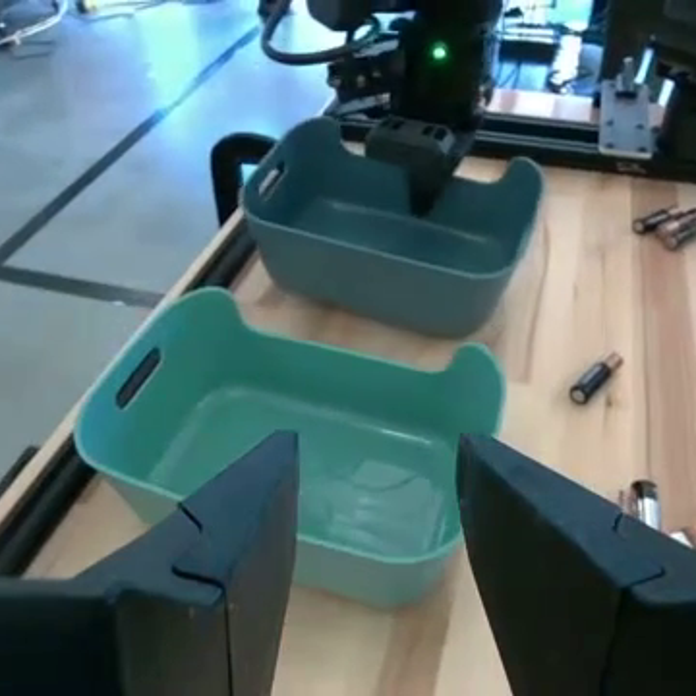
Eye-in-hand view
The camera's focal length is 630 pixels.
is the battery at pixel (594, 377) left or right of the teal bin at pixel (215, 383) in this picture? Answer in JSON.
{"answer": "right"}
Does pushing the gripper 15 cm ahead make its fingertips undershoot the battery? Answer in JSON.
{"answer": true}
